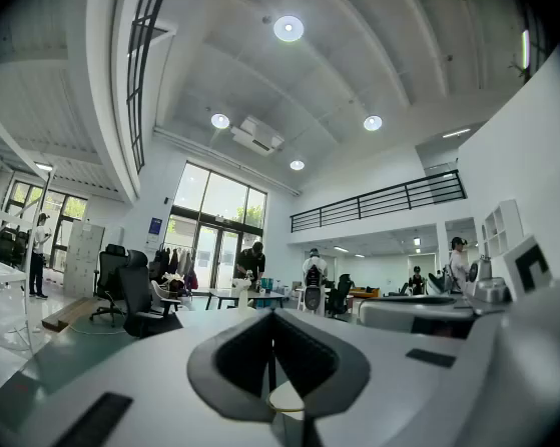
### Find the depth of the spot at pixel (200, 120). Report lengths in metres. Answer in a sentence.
In camera coordinates, the spot at pixel (200, 120) has a depth of 4.11 meters.

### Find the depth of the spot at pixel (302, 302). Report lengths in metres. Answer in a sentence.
In camera coordinates, the spot at pixel (302, 302) has a depth of 3.08 meters.

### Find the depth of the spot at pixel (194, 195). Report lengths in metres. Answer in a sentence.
In camera coordinates, the spot at pixel (194, 195) has a depth of 4.46 meters.

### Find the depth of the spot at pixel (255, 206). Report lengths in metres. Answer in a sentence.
In camera coordinates, the spot at pixel (255, 206) has a depth of 6.05 meters.

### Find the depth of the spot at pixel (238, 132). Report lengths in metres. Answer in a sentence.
In camera coordinates, the spot at pixel (238, 132) has a depth of 4.23 meters.

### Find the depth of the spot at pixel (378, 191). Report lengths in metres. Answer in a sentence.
In camera coordinates, the spot at pixel (378, 191) has a depth of 4.16 meters.

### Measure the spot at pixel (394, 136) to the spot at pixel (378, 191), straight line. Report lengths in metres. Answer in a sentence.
The spot at pixel (378, 191) lies at a distance from the spot at pixel (394, 136) of about 2.15 meters.

